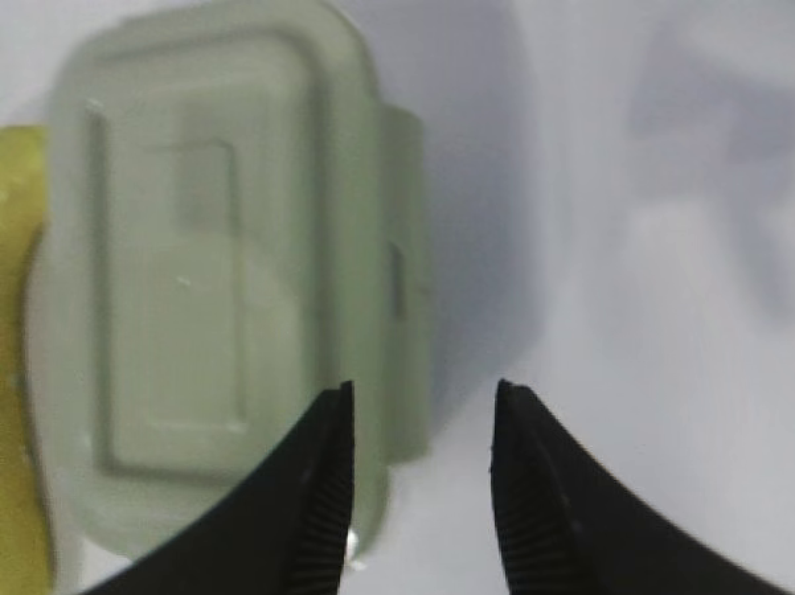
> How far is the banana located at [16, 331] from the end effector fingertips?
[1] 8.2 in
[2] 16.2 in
[1] 8.2 in
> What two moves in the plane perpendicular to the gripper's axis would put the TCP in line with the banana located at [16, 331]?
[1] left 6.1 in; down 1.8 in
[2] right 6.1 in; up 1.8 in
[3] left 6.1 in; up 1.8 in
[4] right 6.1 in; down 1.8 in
[1] left 6.1 in; down 1.8 in
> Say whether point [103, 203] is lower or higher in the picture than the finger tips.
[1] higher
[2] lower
[1] higher
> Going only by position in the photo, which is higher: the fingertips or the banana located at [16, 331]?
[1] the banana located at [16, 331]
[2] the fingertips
[1] the banana located at [16, 331]
